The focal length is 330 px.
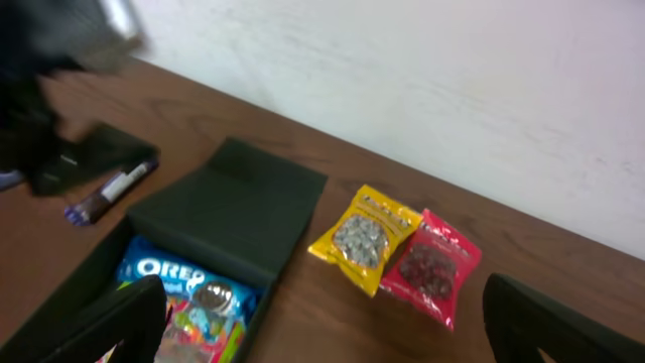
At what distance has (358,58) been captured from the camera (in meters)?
0.571

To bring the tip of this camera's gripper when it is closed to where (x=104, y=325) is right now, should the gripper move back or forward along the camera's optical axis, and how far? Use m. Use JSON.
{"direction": "back", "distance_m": 0.023}

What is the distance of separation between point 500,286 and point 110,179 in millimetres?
516

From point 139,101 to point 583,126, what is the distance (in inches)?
30.63

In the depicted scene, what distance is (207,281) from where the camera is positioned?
0.385m

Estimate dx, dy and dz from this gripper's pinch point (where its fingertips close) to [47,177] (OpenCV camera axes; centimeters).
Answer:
(-18.1, -3.6, 12.1)

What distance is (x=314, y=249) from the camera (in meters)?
0.472

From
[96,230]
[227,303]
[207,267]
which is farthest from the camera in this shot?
[96,230]

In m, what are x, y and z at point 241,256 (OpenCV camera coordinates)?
(-0.091, 0.090, 0.383)

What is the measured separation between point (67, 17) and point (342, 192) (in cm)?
44.9

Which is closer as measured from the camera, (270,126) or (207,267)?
(207,267)

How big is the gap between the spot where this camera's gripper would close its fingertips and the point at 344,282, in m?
0.392

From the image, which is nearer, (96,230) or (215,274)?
(215,274)

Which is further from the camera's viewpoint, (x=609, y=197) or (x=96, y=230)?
(x=609, y=197)

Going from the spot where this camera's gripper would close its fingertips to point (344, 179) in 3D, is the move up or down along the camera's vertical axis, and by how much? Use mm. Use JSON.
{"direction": "up", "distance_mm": 35}

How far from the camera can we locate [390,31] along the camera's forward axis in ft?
1.725

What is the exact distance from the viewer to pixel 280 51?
0.610m

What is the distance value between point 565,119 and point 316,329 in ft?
1.664

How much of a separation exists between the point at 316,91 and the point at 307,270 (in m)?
0.347

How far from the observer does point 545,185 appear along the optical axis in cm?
60.7

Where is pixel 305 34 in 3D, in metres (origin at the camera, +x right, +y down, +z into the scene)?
(-0.024, -0.255, 0.574)

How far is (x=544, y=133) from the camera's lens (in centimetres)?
55.0

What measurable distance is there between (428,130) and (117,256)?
0.536m

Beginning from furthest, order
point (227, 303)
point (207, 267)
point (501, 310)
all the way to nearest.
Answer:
point (207, 267) → point (227, 303) → point (501, 310)

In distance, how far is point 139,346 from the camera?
0.280 ft

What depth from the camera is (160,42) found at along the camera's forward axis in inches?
26.84

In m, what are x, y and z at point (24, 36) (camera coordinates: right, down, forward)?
(-0.172, -0.084, 0.190)
